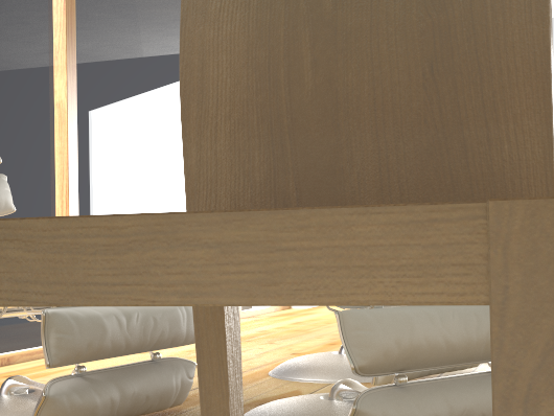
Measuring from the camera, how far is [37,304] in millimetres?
518

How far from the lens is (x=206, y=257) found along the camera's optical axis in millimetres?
485

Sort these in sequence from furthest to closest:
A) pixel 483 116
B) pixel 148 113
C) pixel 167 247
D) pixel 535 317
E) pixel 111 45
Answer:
pixel 148 113 > pixel 111 45 > pixel 483 116 > pixel 167 247 > pixel 535 317

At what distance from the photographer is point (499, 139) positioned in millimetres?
815

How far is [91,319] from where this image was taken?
207 cm

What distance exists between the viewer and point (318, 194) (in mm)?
874

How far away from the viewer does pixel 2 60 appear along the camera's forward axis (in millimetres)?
3693

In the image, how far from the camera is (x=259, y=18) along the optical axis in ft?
2.93

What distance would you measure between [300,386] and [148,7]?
2.69 metres

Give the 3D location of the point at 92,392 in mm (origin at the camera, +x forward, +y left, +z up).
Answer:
(2097, 416, -417)

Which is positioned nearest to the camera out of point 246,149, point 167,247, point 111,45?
point 167,247

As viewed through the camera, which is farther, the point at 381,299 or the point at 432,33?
the point at 432,33

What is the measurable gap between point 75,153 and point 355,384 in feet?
7.64

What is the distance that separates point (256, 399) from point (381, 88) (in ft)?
6.16

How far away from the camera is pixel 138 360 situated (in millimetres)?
3669

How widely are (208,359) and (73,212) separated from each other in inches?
129

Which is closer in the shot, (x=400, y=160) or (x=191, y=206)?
(x=400, y=160)

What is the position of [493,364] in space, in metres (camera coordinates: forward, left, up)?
(0.43, -0.10, -0.07)

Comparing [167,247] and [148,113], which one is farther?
[148,113]

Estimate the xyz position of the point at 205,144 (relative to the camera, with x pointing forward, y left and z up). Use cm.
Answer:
(91, 7, 6)

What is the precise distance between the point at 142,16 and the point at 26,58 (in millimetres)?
1089

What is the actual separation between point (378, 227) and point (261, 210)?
0.06 meters

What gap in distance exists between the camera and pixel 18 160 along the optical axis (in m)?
3.76
